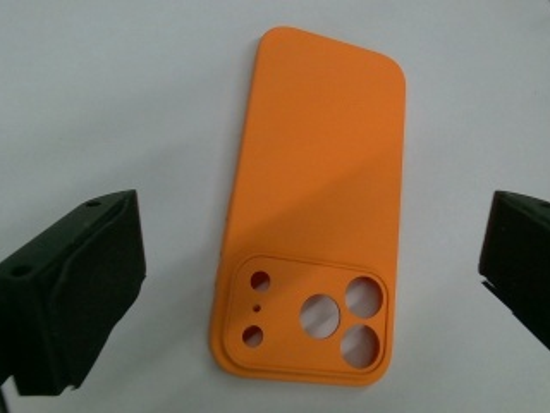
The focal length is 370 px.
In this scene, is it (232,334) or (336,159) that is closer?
(232,334)

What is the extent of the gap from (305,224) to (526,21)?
0.674 ft

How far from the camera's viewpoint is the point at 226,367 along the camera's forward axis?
0.462 ft

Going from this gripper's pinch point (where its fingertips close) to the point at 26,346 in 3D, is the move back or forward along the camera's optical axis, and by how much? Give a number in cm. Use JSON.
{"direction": "back", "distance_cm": 5.1}

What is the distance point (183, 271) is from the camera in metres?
0.154

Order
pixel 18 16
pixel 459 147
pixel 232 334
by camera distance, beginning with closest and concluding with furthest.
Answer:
pixel 232 334
pixel 18 16
pixel 459 147

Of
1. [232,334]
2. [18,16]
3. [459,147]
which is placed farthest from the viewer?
[459,147]

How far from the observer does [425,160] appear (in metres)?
0.191

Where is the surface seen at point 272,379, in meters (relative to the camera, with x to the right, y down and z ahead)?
(-0.001, 0.067, 0.144)

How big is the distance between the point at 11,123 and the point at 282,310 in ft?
0.430

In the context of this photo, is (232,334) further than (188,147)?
No

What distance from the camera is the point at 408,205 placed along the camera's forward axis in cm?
18.3

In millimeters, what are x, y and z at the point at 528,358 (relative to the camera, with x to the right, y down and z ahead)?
(127, 76, 181)

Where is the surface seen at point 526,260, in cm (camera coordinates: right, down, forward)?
(4.6, 1.0, 6.6)

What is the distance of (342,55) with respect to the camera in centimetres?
17.9

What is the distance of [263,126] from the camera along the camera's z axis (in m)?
0.163

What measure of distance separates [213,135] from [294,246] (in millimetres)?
62

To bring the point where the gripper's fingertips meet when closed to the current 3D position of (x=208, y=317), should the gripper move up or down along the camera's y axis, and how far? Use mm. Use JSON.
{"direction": "down", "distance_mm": 38}

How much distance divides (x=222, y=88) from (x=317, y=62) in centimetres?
4.6

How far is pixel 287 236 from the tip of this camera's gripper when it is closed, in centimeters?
4.3

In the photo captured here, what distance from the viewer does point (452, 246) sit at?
0.184 m

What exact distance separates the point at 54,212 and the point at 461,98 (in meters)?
0.208

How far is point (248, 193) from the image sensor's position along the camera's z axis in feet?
0.508

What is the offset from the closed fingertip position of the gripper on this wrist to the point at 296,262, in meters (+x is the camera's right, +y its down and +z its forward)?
(-0.005, 0.015, 0.038)

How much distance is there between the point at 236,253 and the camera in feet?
0.487

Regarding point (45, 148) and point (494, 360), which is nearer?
point (45, 148)

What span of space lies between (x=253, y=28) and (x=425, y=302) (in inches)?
6.18
